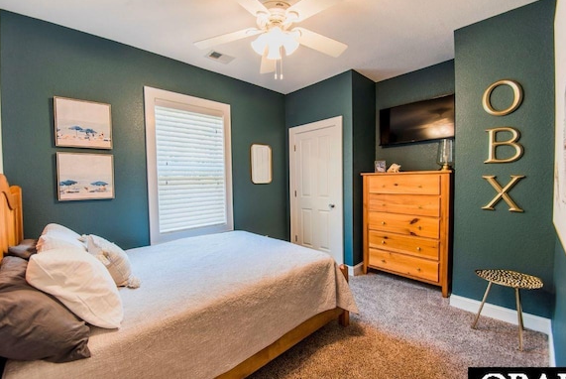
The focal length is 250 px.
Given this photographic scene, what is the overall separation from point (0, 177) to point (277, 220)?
9.90 feet

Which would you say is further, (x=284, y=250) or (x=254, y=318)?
(x=284, y=250)

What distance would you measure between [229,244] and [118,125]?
5.25 ft

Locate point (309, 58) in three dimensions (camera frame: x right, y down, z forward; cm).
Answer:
(29, -148, 282)

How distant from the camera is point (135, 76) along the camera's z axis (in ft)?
8.05

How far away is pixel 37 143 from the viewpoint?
6.36 feet

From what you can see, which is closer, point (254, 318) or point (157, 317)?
point (157, 317)

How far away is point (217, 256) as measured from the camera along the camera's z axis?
6.69 ft

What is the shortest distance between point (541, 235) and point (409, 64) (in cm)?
218

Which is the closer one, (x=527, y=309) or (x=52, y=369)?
(x=52, y=369)

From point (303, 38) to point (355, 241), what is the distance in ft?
8.07

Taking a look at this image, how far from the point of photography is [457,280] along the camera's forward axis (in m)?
2.47

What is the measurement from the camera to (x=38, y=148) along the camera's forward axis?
6.38 feet

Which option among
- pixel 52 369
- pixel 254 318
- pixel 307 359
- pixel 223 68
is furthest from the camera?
pixel 223 68

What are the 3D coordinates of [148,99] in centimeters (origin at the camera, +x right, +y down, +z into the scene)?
(-142, -94, 253)

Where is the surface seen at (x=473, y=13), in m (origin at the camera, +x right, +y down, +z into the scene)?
(1.57, -1.46, 2.16)

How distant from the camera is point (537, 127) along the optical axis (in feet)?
6.73

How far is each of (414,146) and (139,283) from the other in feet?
10.9

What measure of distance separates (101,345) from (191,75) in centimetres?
276

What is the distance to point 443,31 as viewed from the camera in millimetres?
2407

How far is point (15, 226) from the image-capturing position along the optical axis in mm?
1638

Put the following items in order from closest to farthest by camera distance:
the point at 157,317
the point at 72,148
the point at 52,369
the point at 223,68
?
the point at 52,369, the point at 157,317, the point at 72,148, the point at 223,68

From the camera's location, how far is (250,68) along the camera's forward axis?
302cm
